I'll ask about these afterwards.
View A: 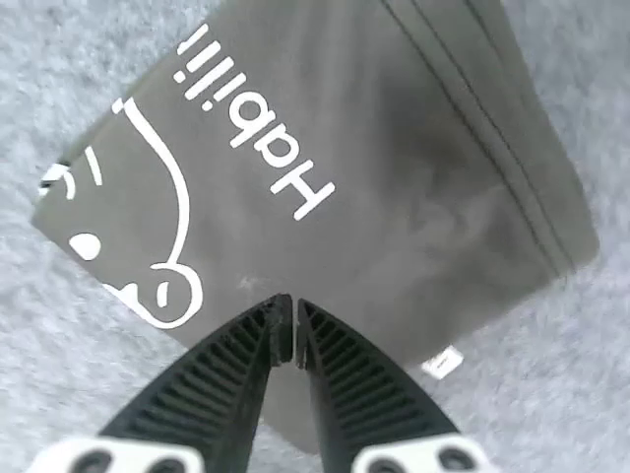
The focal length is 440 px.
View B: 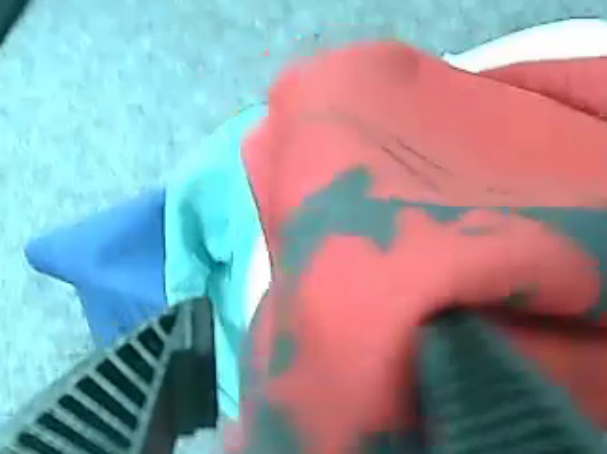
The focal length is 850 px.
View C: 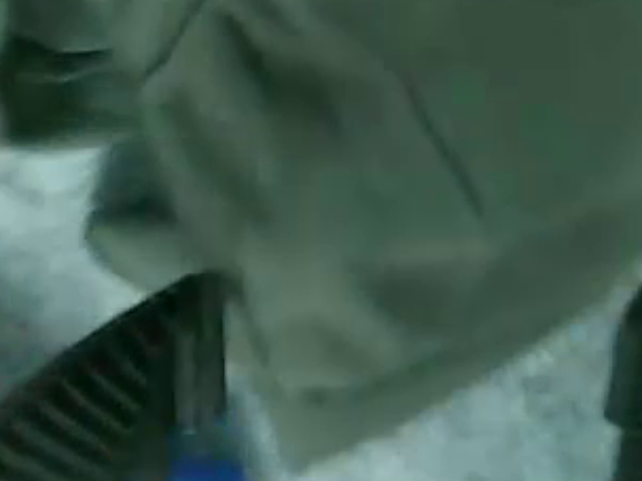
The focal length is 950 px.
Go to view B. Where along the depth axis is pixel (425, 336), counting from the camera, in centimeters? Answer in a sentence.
Pixel (425, 336) is at a depth of 12.4 cm.
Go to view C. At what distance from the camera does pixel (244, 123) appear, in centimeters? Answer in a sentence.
Seen from the camera, pixel (244, 123) lies at a depth of 14.3 cm.
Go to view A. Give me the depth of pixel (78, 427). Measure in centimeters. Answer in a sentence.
The camera depth at pixel (78, 427) is 23.5 cm.
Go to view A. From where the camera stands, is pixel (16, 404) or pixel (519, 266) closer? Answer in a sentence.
In the comparison between pixel (16, 404) and pixel (519, 266), the closer to the camera is pixel (519, 266).
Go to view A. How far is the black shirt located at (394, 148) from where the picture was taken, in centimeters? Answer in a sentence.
Along the camera's viewing axis, the black shirt located at (394, 148) is 17.1 cm out.
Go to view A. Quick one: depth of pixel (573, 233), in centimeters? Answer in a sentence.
The distance between the lens and pixel (573, 233) is 18.6 cm.
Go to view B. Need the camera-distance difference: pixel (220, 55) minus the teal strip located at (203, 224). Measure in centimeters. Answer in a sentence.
How much farther pixel (220, 55) is than the teal strip located at (203, 224) from the camera: 9.2 cm.
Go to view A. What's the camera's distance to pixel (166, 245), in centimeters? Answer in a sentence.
The estimated depth of pixel (166, 245) from the camera is 19.0 cm.
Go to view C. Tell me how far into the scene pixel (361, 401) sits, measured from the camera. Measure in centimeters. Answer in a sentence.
The range from the camera to pixel (361, 401) is 16.1 cm.
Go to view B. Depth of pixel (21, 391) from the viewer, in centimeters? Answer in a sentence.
The camera is separated from pixel (21, 391) by 39.9 cm.
